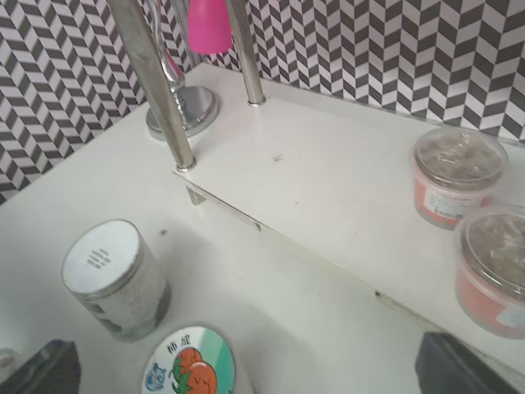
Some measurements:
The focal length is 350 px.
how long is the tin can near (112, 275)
Approx. 12.3 cm.
